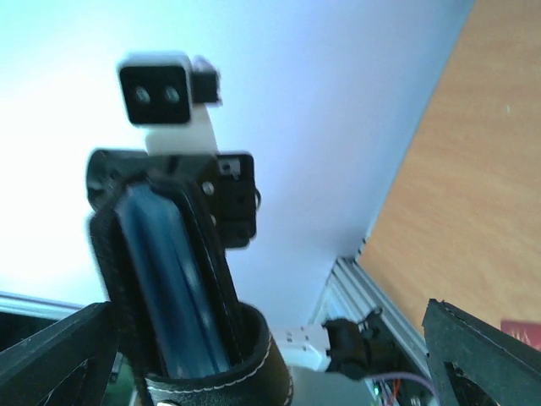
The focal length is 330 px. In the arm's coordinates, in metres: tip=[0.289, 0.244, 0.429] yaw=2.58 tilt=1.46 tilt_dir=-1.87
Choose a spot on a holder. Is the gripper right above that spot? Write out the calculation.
Holder: at (182, 279)
Going straight down, the gripper lands at: (270, 318)
Error right in the image ≈ 0.002 m
Error up in the image ≈ 0.005 m
Image right, in the arm's axes = (cos(yaw), sin(yaw)) = (cos(2.58), sin(2.58)) = (-0.846, 0.533)
Image up, in the arm's axes = (-sin(yaw), cos(yaw)) = (-0.533, -0.846)
Move = error right × image right + error up × image up = 0.002 × (-0.846, 0.533) + 0.005 × (-0.533, -0.846) = (-0.004, -0.003) m
Goal = tip + move = (0.289, 0.244) + (-0.004, -0.003) = (0.285, 0.241) m
Length of the move = √((-0.004)² + (-0.003)²) = 0.005 m
Lined up (within 0.02 m)? 0.005 < 0.02, so yes
